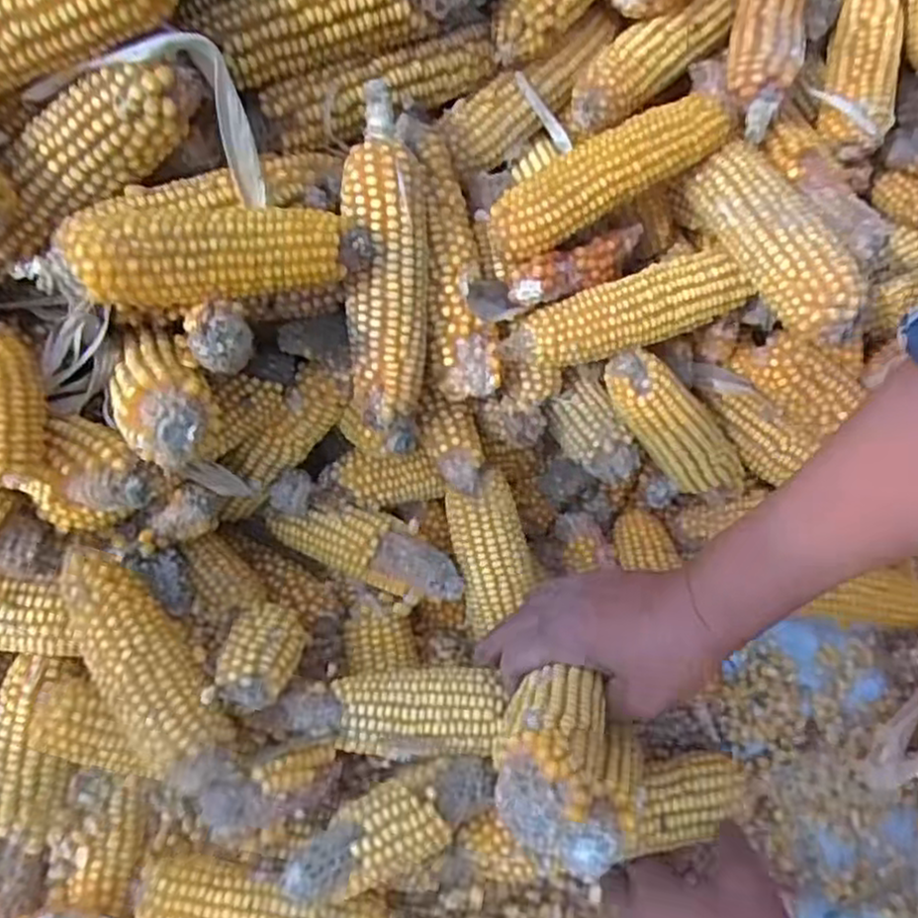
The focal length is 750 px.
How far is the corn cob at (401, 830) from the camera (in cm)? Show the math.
Opposite edges: (284, 892), (492, 770)
True span ≈ 13.2 cm
Span in the image = √((492 - 284)² + (892 - 770)²) = 241 px
Depth = focal length × true span / span in the image = 750 × 13.2 / 241 = 41.1 cm
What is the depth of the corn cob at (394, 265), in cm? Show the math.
Opposite edges: (376, 80), (394, 447)
True span ≈ 22.1 cm
Span in the image = √((394 - 376)² + (447 - 80)²) = 367 px
Depth = focal length × true span / span in the image = 750 × 22.1 / 367 = 45.2 cm
